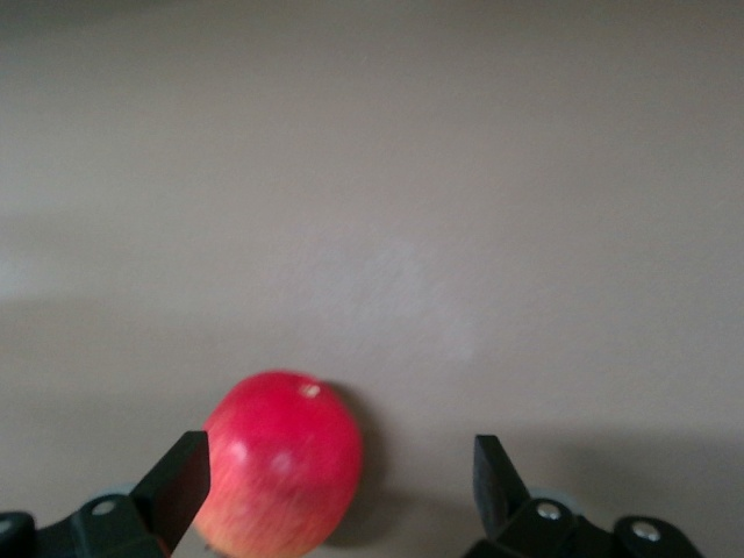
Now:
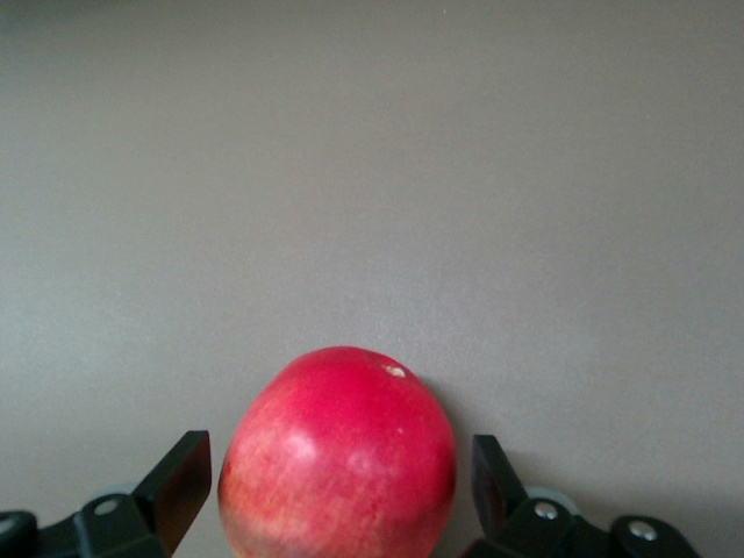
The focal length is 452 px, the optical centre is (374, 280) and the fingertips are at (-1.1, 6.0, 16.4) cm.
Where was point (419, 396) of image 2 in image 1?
[328, 408]
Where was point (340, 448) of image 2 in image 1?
[266, 454]
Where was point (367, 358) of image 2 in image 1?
[289, 382]
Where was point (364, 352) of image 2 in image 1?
[287, 377]
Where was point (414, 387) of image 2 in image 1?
[325, 401]
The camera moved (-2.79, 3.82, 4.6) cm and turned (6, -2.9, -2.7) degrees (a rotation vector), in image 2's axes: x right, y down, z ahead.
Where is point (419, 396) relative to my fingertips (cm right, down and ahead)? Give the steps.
Same point in image 1: (328, 408)
Lens distortion: small
With the camera's turn undone = (328, 408) rotated by (-6, 2.9, 2.7) degrees = (342, 458)
Shift in x = 342 - 419 = -77 px
Pixels from centre = 342 - 374 = -32 px
Depth = (focal length * move right - pixels from centre * move ahead) / shift = (452 * (-2.79) - (-32) * 4.6) / (-77) = (-1261.08 - (-147.2)) / (-77) = -1113.88 / (-77) = 14.5 cm
Right of the camera = (x - centre x) * depth / focal length = (419 - 374) * 14.5 / 452 = 1.4 cm
Down from the camera = (y - centre y) * depth / focal length = (396 - 280) * 14.5 / 452 = 3.7 cm
From the fingertips = (right, down, depth) - fingertips = (1.4, 3.7, 14.5) - (-1.1, 6.0, 16.4) = (2.5, -2.3, -1.9) cm
Between the fingers? no
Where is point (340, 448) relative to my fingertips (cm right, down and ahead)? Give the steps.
Same point in image 1: (266, 454)
Lens distortion: small
With the camera's turn undone = (266, 454) rotated by (-6, 2.9, 2.7) degrees = (276, 503)
Shift in x = 276 - 340 = -64 px
Pixels from centre = 276 - 374 = -98 px
Depth = (focal length * move right - pixels from centre * move ahead) / shift = (452 * (-2.79) - (-98) * 4.6) / (-64) = (-1261.08 - (-450.8)) / (-64) = -810.28 / (-64) = 12.7 cm
Right of the camera = (x - centre x) * depth / focal length = (340 - 374) * 12.7 / 452 = -1.0 cm
Down from the camera = (y - centre y) * depth / focal length = (448 - 280) * 12.7 / 452 = 4.7 cm
From the fingertips = (right, down, depth) - fingertips = (-1.0, 4.7, 12.7) - (-1.1, 6.0, 16.4) = (0.1, -1.3, -3.7) cm
Between the fingers? maybe
